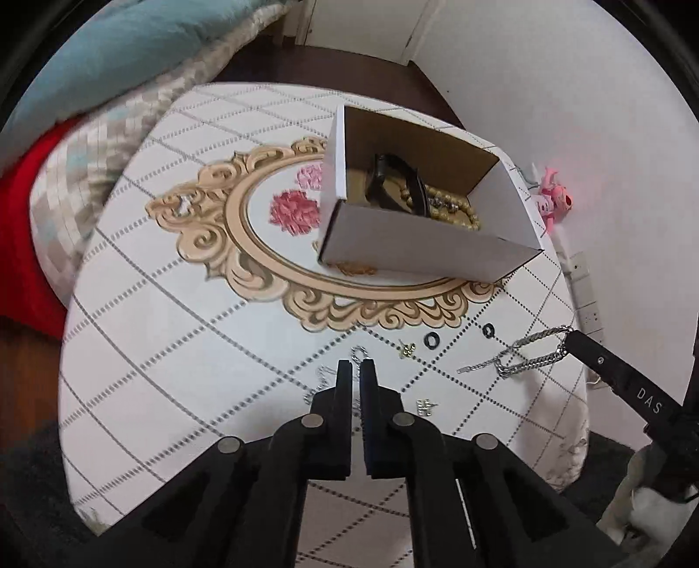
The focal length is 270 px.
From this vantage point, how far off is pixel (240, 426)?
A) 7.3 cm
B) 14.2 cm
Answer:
B
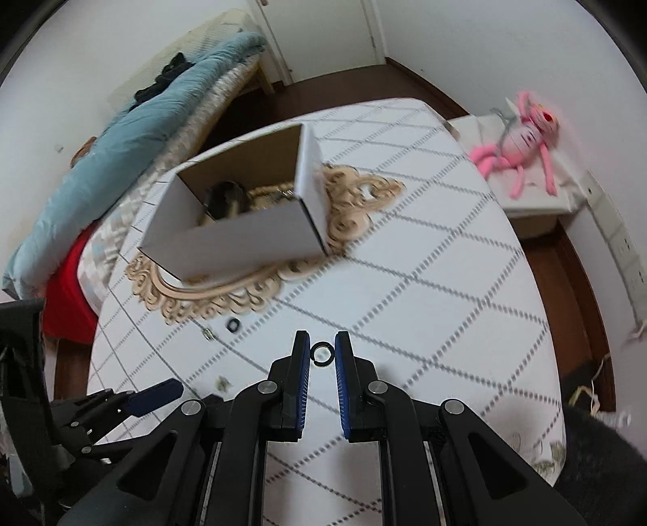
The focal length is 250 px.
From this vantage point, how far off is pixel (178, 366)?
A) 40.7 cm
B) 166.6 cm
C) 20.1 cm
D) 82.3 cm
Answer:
C
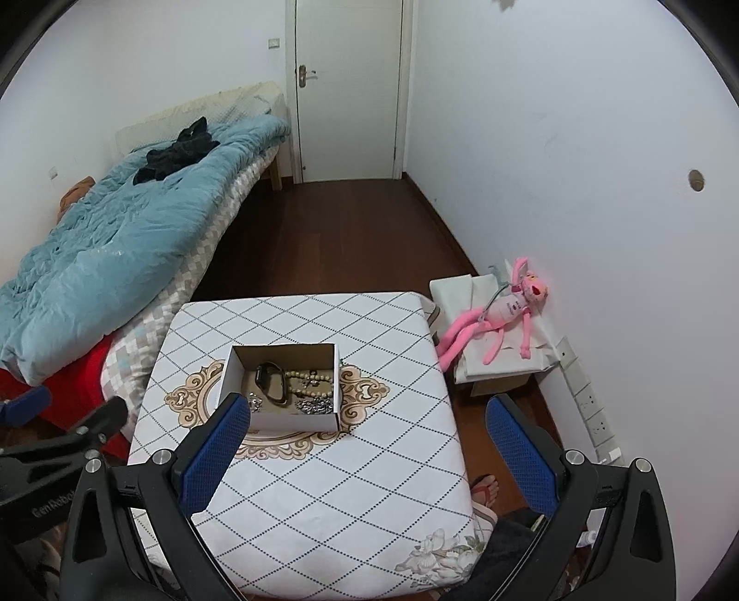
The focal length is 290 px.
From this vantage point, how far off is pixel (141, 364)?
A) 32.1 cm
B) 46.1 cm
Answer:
B
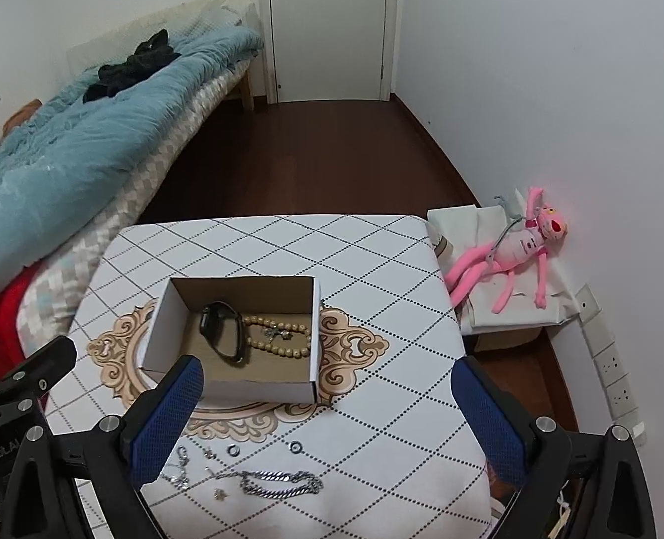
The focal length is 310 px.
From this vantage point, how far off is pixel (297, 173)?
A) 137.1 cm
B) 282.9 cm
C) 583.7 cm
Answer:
A
